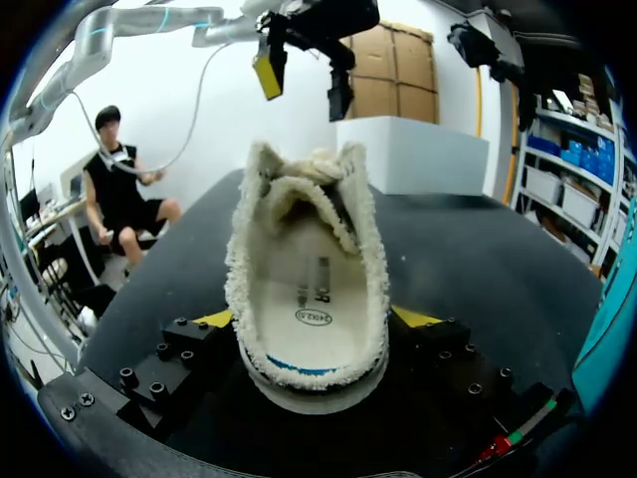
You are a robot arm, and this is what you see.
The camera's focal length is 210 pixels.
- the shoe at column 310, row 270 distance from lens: 0.120m
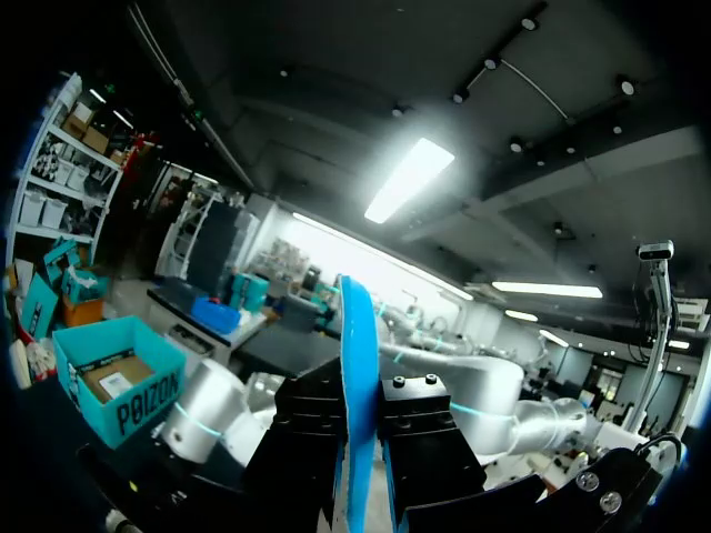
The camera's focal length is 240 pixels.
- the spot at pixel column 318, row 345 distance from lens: 2.075m
